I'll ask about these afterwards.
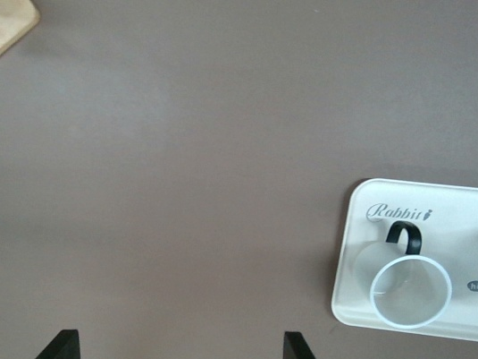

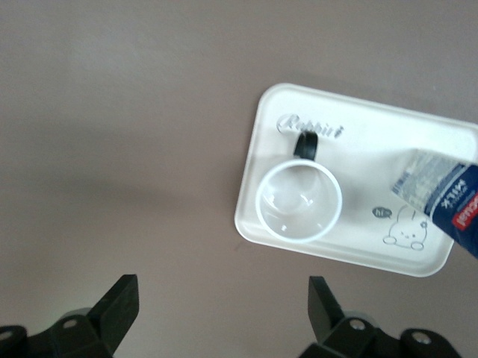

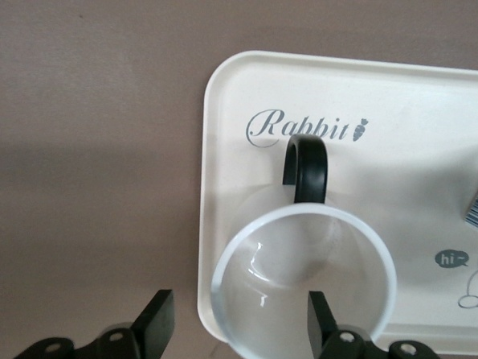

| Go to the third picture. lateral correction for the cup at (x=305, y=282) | 1.8 inches to the right |
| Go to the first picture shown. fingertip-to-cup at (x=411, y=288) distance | 17.5 inches |
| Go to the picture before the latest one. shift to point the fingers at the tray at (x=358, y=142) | 6.6 inches to the right / 3.7 inches up |
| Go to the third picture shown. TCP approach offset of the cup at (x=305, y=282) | 3.2 inches |
